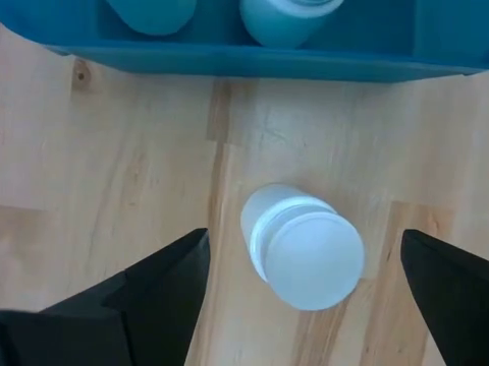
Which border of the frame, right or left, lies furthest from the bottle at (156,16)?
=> right
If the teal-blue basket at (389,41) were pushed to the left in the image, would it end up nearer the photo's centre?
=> yes
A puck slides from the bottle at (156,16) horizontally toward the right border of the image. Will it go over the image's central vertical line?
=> yes
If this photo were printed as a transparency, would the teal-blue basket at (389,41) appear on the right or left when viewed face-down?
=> left
